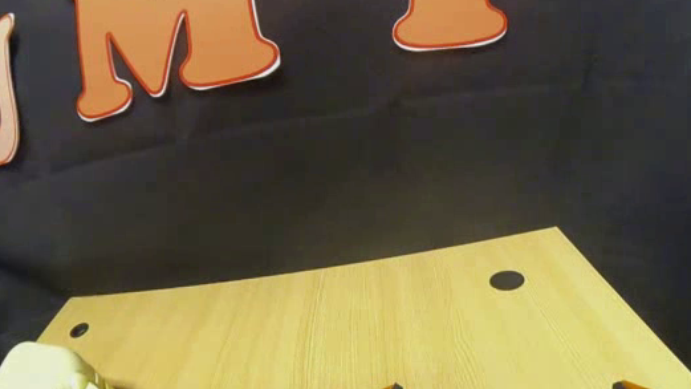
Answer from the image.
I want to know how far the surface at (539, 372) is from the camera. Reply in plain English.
The surface at (539, 372) appears at a camera distance of 39.9 centimetres.
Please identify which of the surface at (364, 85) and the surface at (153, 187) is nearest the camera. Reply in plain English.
Comparing the surface at (364, 85) with the surface at (153, 187), the nearer to the camera is the surface at (364, 85).
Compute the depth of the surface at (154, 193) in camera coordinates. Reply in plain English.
The camera is separated from the surface at (154, 193) by 66.4 centimetres.
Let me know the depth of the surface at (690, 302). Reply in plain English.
The camera sees the surface at (690, 302) at a depth of 53.5 centimetres.
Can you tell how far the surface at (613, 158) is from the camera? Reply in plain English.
The estimated depth of the surface at (613, 158) from the camera is 60.4 centimetres.
